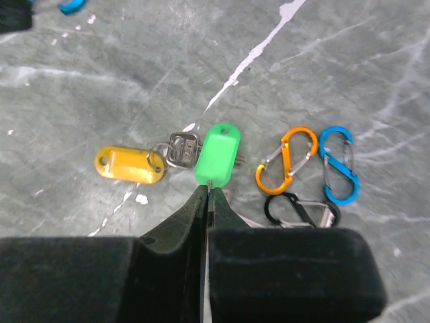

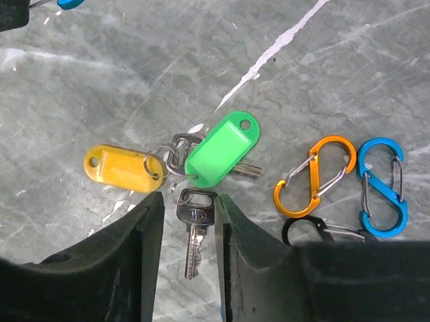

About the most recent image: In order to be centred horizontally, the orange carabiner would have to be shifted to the left.
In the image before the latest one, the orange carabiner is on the right.
